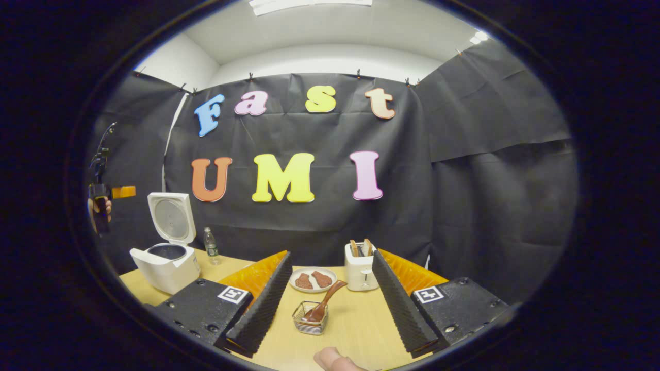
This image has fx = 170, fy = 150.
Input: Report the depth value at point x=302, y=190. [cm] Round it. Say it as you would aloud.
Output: Ninety centimetres.
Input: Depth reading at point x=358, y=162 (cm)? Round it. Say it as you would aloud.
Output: Ninety-two centimetres.
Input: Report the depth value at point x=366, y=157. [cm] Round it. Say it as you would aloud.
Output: Ninety-three centimetres.
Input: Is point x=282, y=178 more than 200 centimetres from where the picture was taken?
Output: No.
